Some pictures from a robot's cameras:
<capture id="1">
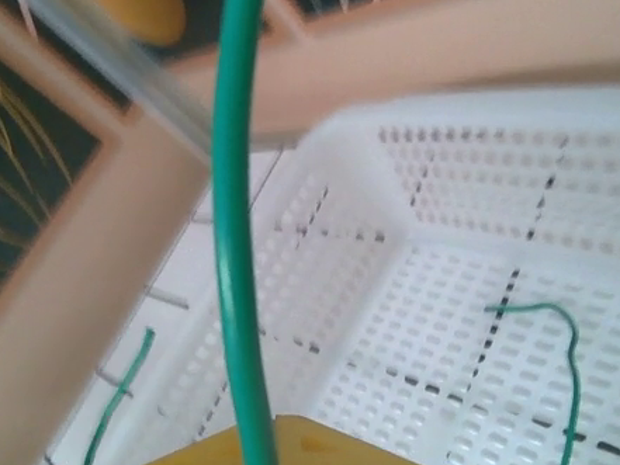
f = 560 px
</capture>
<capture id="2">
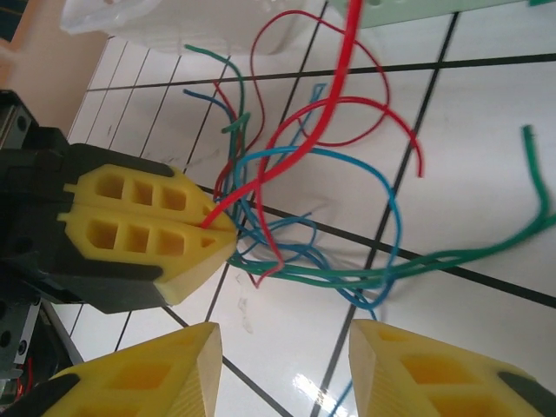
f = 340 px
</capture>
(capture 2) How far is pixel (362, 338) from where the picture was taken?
About 7.9 centimetres.

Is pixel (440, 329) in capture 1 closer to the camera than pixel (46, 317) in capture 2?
Yes.

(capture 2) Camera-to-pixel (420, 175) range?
About 16.8 centimetres.

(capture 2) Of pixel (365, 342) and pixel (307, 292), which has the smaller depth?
Pixel (365, 342).

